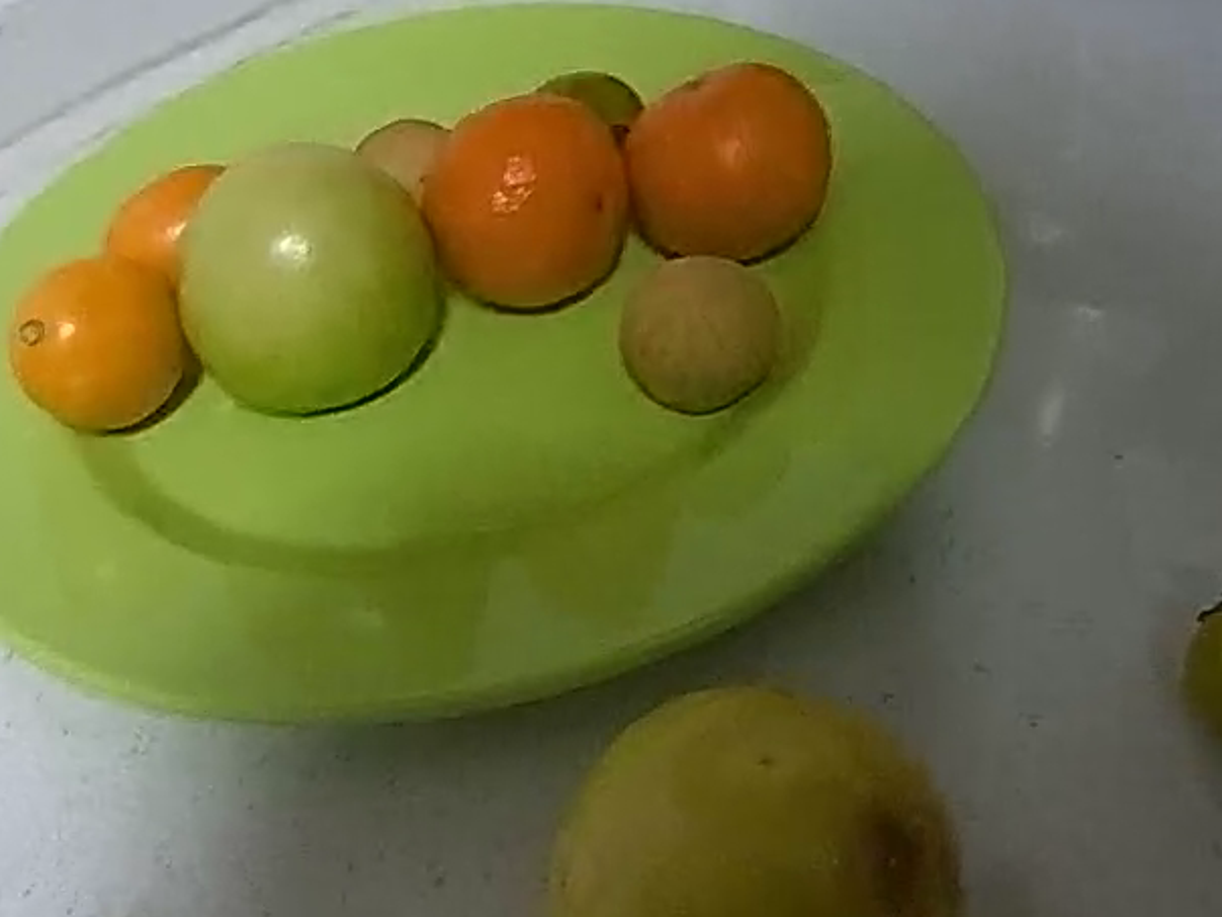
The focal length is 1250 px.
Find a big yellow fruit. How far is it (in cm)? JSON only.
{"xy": [749, 859], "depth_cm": 12.1}
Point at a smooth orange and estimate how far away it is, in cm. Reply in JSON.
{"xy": [525, 201], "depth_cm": 21.2}
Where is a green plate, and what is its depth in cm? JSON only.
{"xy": [502, 529], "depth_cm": 20.0}
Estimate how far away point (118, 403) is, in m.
0.206
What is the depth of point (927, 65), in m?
0.312
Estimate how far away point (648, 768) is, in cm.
13.0
